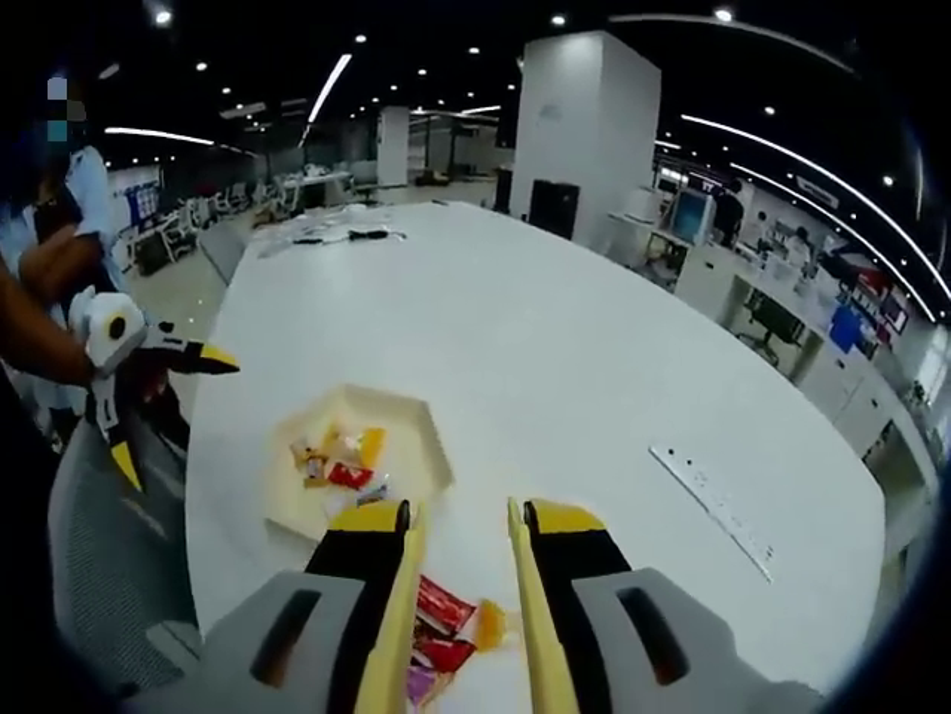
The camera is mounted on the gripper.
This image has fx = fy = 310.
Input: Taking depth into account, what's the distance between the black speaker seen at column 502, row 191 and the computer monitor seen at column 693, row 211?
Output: around 83.9 inches
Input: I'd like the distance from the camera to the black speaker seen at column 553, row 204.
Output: around 92.9 inches
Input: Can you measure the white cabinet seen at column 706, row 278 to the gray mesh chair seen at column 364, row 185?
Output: around 224.0 inches
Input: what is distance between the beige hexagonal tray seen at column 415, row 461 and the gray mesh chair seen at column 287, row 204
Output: around 225.1 inches
